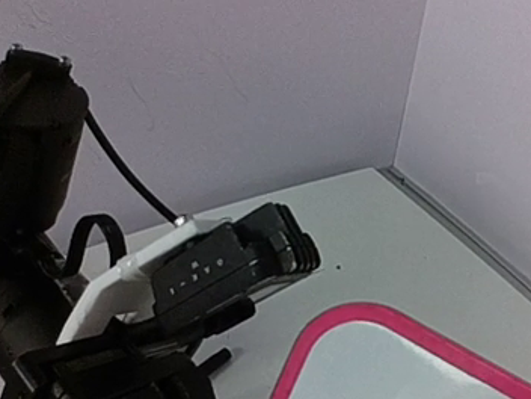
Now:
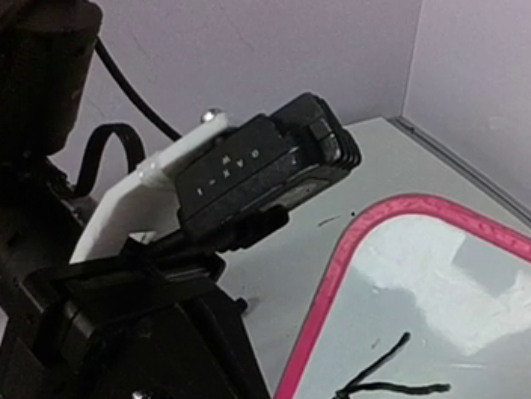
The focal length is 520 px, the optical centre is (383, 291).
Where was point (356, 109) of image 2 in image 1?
[347, 160]
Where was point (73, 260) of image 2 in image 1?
[60, 341]
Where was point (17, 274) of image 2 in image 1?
[11, 346]
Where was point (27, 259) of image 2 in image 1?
[21, 330]
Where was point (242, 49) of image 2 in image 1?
[237, 99]
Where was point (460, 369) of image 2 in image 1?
out of view
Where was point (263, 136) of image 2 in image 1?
[227, 247]
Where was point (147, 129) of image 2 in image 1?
[142, 174]
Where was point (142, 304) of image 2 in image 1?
[125, 384]
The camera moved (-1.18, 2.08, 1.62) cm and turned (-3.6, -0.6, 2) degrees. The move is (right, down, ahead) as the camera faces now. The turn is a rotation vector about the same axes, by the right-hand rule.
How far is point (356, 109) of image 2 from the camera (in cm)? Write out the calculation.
Same point in image 1: (347, 160)
Lens distortion: too large to triangulate
Estimated depth ~ 67.4 cm
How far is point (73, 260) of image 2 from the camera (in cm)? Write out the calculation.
Same point in image 1: (60, 341)
Lens distortion: too large to triangulate
Estimated depth ~ 15.0 cm
